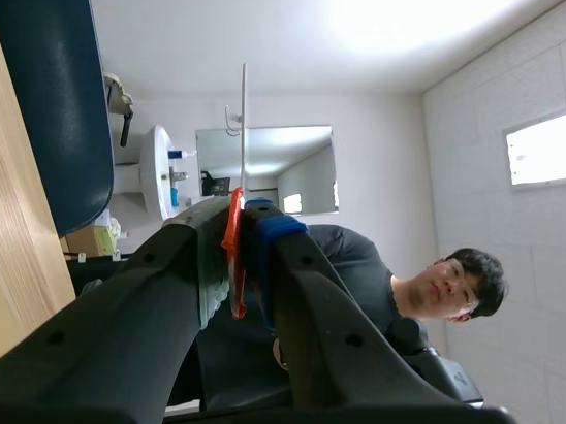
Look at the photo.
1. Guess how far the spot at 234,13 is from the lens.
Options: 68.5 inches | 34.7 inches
68.5 inches
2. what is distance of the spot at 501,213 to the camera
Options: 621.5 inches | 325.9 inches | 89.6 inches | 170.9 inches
89.6 inches
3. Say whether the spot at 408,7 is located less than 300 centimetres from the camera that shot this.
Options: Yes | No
Yes
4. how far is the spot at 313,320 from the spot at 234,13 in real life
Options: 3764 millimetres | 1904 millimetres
1904 millimetres
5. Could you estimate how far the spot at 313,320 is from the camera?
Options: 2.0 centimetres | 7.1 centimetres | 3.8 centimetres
7.1 centimetres
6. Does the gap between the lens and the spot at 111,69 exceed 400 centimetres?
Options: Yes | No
No
